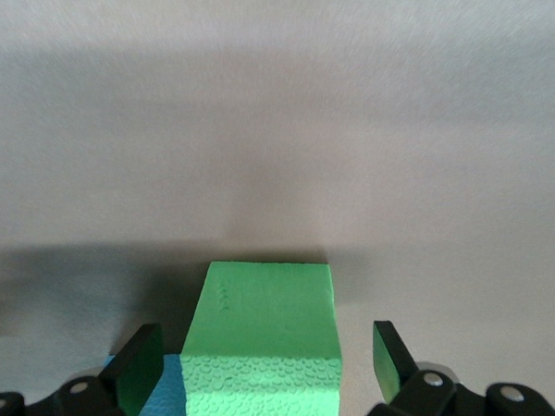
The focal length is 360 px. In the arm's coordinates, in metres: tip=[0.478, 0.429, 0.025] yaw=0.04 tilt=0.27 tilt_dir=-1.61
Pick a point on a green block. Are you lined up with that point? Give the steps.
Green block: pixel (262, 353)
Where the gripper would land: (268, 328)
Offset right in the picture ≈ 0.001 m
Offset up in the picture ≈ 0.021 m (measured in the arm's xy plane; from this camera angle, the point appears below the landing spot)
Picture right, in the arm's axes = (cos(yaw), sin(yaw)) = (cos(0.04), sin(0.04)) = (0.999, 0.040)
Picture up, in the arm's axes = (-sin(yaw), cos(yaw)) = (-0.040, 0.999)
Move = offset right · picture right + offset up · picture up = 0.001 · (0.999, 0.040) + 0.021 · (-0.040, 0.999) = (0.000, 0.021) m
Target = tip + move = (0.478, 0.429) + (0.000, 0.021) = (0.478, 0.450) m
Distance to move = √(0.000² + 0.021²) = 0.021 m
Lined up (within 0.02 m)? 0.021 ≥ 0.02, so no
